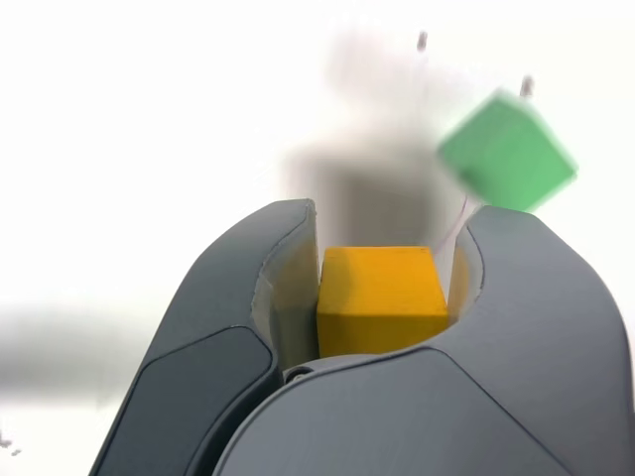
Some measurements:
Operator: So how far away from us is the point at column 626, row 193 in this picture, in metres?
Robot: 0.213 metres
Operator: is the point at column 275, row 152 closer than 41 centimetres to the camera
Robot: yes
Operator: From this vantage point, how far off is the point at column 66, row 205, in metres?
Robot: 0.239 metres
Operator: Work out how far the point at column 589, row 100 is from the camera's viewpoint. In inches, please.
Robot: 7.5 inches
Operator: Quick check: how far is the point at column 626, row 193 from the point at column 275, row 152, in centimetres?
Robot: 19.7 centimetres
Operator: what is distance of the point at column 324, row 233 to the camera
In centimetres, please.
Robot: 23.8 centimetres
